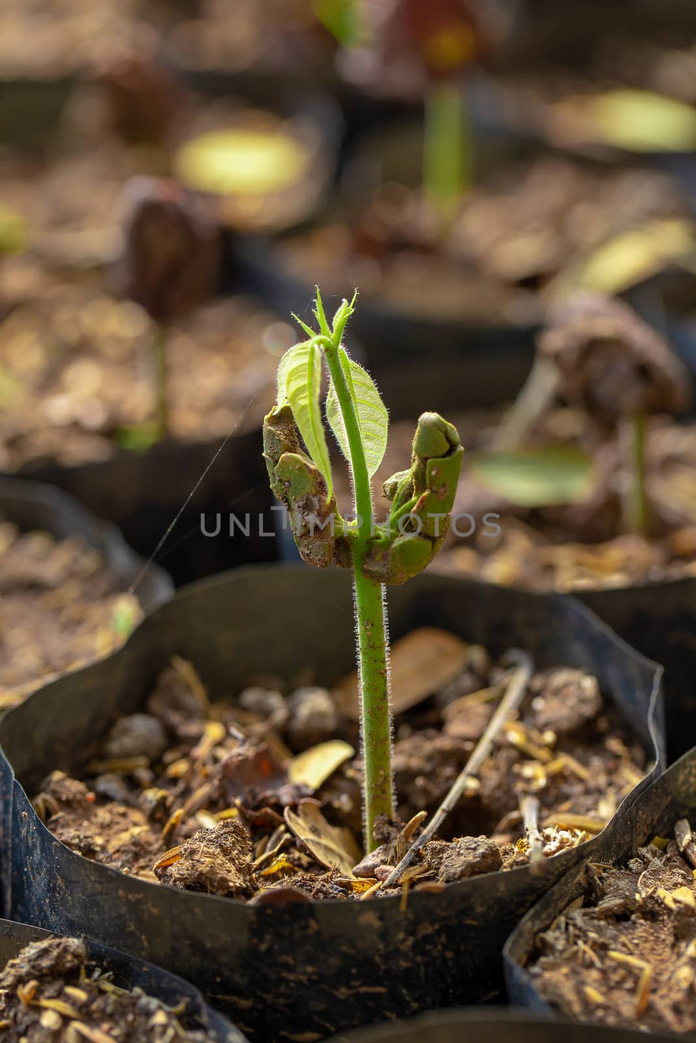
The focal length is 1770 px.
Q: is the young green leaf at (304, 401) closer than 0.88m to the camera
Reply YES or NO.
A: YES
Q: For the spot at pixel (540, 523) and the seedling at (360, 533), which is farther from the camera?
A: The spot at pixel (540, 523)
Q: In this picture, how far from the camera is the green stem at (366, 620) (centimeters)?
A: 40.4cm
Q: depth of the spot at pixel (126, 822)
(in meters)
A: 0.440m
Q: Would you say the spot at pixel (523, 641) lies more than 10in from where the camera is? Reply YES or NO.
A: YES
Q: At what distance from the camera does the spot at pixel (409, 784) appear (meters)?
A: 0.460m
